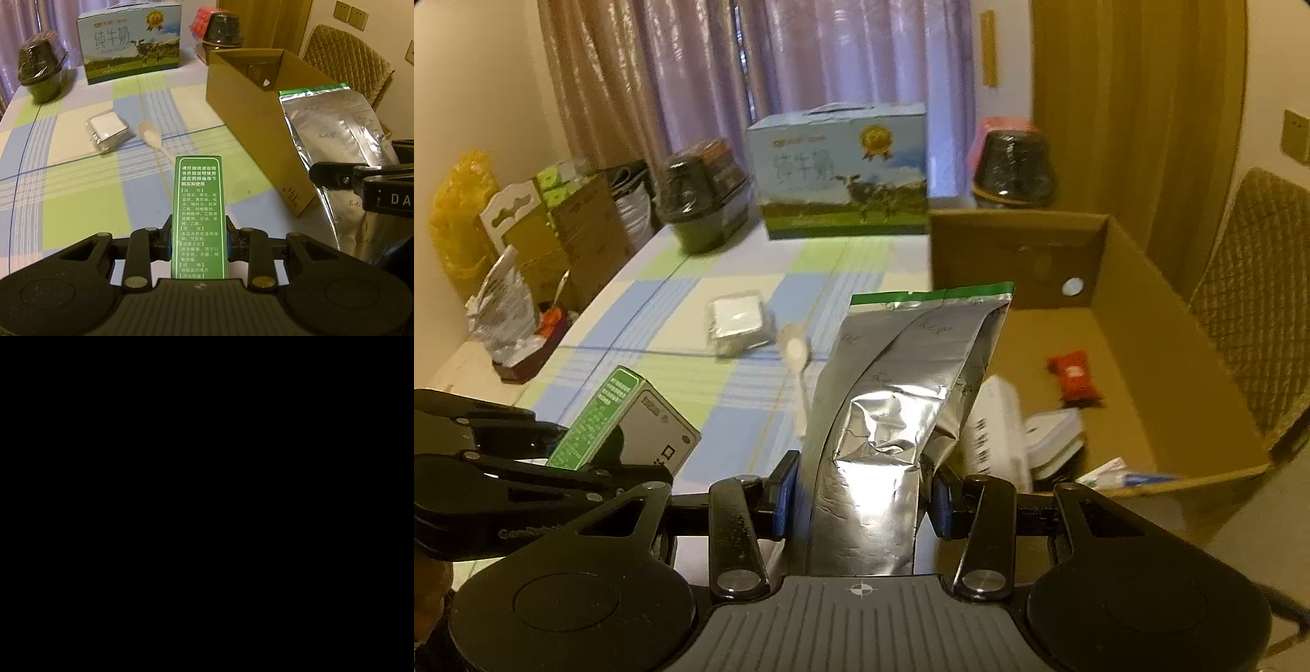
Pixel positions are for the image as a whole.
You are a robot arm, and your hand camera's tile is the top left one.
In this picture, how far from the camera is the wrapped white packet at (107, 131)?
about 14.4 inches
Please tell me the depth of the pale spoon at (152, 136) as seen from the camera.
about 15.9 inches
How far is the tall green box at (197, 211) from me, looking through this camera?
about 4.7 inches
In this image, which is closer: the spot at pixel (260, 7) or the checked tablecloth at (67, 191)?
the checked tablecloth at (67, 191)
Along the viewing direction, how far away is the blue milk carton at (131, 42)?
about 19.1 inches
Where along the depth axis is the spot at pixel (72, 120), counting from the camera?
about 16.7 inches
